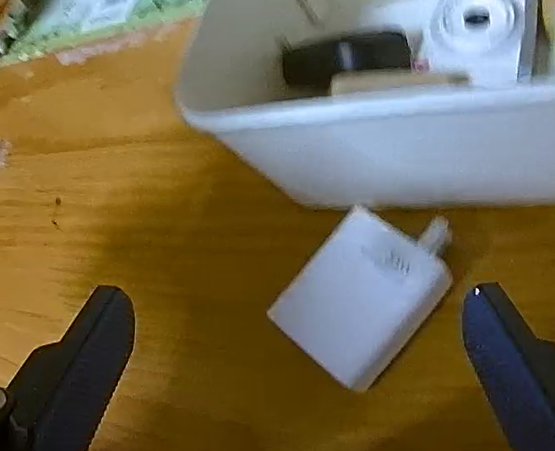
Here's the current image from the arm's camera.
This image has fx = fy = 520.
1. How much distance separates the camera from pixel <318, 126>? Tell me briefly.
Estimated at 15.9 centimetres.
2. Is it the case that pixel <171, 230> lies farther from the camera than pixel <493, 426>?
yep
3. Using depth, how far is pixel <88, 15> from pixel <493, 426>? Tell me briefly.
Around 44.0 centimetres.
